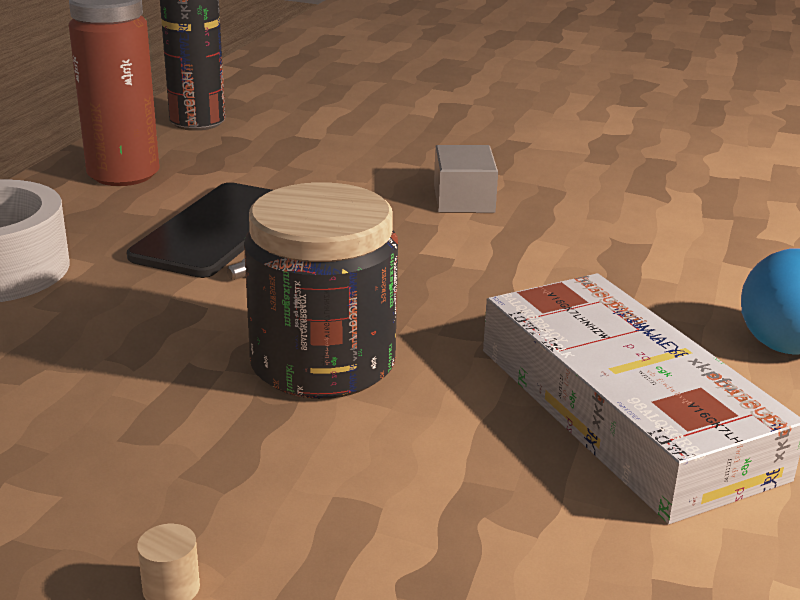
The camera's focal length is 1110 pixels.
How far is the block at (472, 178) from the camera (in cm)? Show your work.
Actual size ≈ 5.0 cm
Edges: (434, 178), (497, 178)
Apparent size = 497 − 434 = 63 px
Distance from the camera = focal length × actual size ÷ apparent size = 1110 × 5.0 ÷ 63 = 88.1 cm
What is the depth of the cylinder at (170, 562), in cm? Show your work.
Actual size ≈ 2.5 cm
Edges: (140, 565), (197, 560)
Apparent size = √((197 − 140)² + (565 − 560)²) = 57 px
Distance from the camera = focal length × actual size ÷ apparent size = 1110 × 2.5 ÷ 57 = 48.7 cm
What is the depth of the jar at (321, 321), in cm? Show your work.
Actual size ≈ 12.9 cm
Edges: (321, 182), (321, 398)
Apparent size = 398 − 182 = 216 px
Distance from the camera = focal length × actual size ÷ apparent size = 1110 × 12.9 ÷ 216 = 66.3 cm
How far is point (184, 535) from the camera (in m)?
0.502
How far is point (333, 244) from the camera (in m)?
0.601
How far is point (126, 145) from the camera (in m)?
0.904
